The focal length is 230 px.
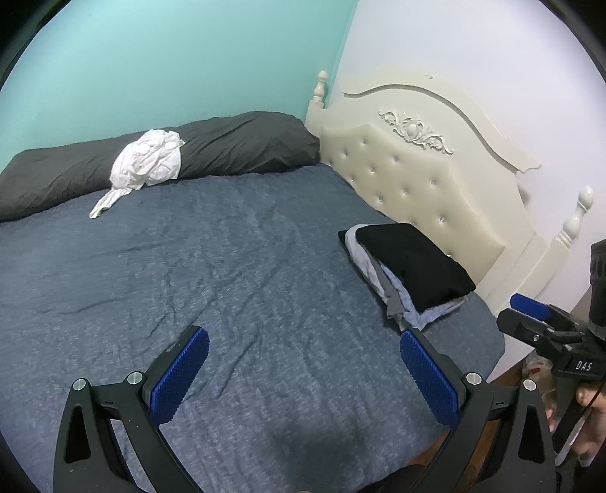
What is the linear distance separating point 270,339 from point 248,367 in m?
0.081

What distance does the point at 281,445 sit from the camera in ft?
0.980

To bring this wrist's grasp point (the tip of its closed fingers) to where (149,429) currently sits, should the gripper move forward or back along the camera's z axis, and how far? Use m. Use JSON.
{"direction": "back", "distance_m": 0.087}

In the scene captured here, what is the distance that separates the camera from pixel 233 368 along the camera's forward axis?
402mm

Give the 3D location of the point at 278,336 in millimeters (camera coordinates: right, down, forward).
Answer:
(-53, 169, 478)

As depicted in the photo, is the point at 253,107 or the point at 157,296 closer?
the point at 157,296

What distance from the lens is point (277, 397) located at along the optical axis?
37.3cm

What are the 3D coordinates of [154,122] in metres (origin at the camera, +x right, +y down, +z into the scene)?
(-0.743, -0.676, 0.847)

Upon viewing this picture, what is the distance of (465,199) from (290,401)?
2.597 feet

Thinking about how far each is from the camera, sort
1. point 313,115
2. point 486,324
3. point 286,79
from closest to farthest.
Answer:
point 486,324 < point 286,79 < point 313,115

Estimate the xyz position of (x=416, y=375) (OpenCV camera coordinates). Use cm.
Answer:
(5.4, 5.6, 9.1)

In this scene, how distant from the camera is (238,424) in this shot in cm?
31.6

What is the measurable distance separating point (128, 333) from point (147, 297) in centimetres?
10.6

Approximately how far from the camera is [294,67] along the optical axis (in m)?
0.995

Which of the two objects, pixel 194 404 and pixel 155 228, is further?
pixel 155 228

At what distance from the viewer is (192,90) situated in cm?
84.8

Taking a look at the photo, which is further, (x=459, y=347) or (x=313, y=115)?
(x=313, y=115)

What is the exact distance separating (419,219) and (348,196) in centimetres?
35.1

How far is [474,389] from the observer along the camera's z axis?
0.059 metres

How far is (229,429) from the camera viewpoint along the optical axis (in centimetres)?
30.6

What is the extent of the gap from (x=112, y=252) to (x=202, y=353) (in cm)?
64.4

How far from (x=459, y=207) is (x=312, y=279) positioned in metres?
0.571

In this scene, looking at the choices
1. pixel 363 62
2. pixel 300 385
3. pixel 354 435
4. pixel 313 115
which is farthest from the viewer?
pixel 313 115

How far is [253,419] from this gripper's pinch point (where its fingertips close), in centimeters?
32.9

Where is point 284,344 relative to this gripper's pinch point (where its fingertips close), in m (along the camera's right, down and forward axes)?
(-0.039, 0.148, 0.337)

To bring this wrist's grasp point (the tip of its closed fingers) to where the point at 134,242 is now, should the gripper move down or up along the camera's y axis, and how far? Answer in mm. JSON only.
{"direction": "up", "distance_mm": 82}

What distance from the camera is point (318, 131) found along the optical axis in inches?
48.34
